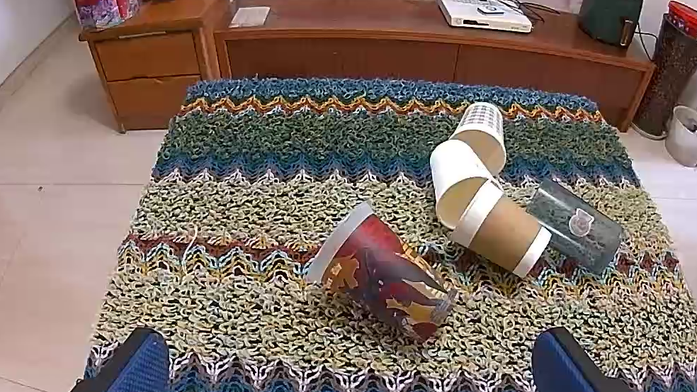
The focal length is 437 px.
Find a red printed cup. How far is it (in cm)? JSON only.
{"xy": [388, 283], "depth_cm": 34.3}
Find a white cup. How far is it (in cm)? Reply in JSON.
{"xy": [459, 176], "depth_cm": 41.7}
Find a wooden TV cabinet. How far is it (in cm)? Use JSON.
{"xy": [416, 45], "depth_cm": 142.3}
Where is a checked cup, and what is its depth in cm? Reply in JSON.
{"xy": [480, 134], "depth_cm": 46.7}
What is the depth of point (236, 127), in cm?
57.1
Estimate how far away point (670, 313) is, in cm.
38.0
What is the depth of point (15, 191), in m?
1.372
